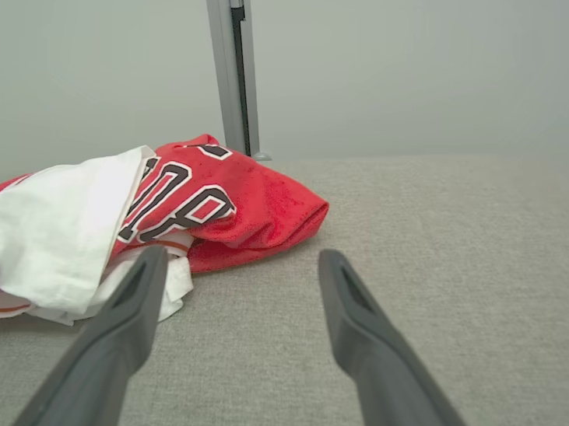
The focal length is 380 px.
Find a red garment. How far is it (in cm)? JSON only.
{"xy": [212, 196], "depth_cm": 23.0}
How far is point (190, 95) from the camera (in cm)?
67.5
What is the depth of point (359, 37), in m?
0.584
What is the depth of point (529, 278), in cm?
23.9
